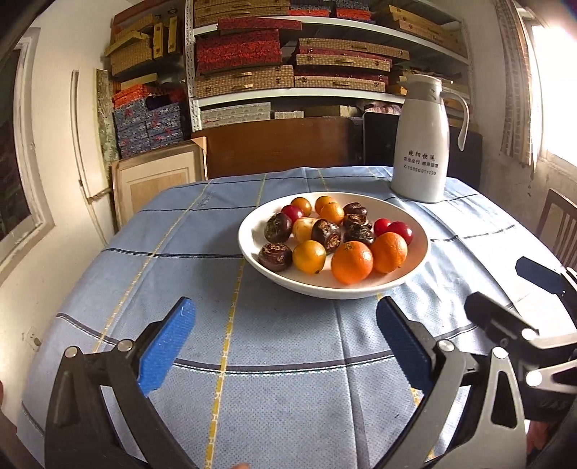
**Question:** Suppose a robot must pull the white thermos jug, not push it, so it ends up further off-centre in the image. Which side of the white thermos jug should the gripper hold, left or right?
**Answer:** right

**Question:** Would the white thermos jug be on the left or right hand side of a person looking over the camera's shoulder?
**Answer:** right

